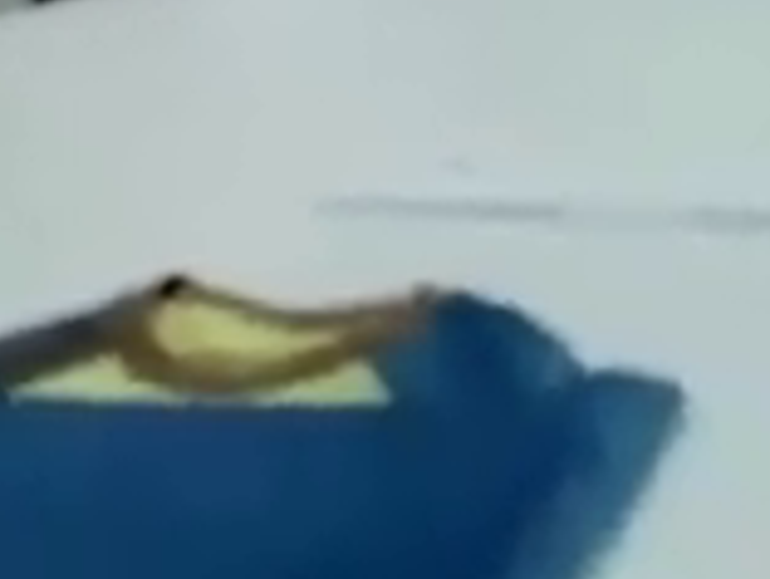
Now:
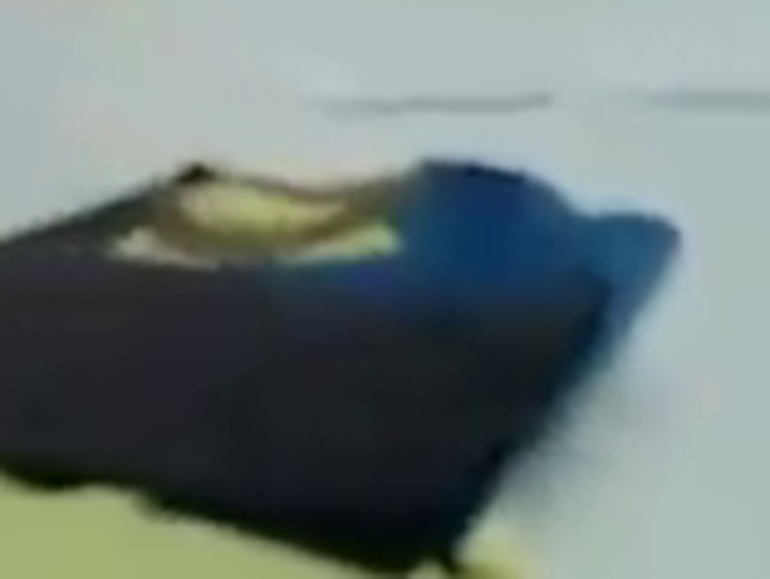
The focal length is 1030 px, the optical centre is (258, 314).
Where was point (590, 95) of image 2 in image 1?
[597, 209]
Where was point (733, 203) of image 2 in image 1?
[749, 337]
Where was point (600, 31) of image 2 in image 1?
[610, 129]
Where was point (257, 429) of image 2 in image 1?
out of view
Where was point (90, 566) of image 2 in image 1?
out of view
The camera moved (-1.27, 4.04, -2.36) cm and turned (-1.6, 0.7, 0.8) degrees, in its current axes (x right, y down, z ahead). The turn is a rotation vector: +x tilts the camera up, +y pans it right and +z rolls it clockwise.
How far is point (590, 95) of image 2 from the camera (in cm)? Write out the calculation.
Same point in image 1: (597, 209)
Lens distortion: too large to triangulate
Depth by eye ≈ 43.5 cm
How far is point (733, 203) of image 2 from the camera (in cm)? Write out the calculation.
Same point in image 1: (749, 337)
Lens distortion: too large to triangulate
Depth by eye ≈ 32.9 cm
